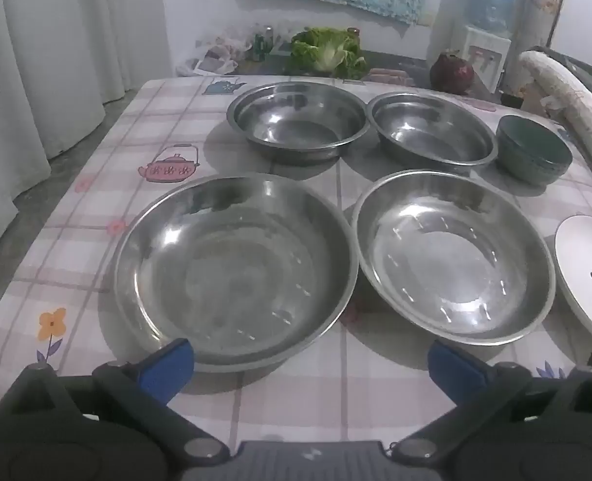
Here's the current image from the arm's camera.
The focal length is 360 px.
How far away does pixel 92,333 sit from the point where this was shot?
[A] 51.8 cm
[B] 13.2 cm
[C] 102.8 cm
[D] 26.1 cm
[D]
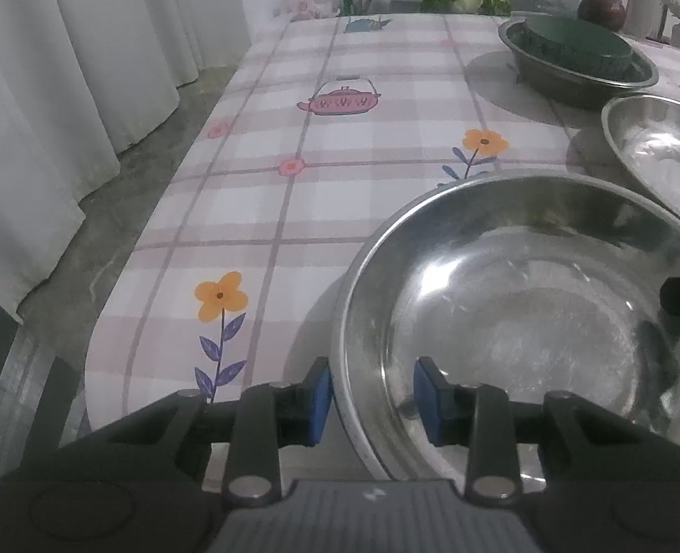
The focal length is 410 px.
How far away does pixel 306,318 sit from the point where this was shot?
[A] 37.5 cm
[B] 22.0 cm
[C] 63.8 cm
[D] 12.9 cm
[B]
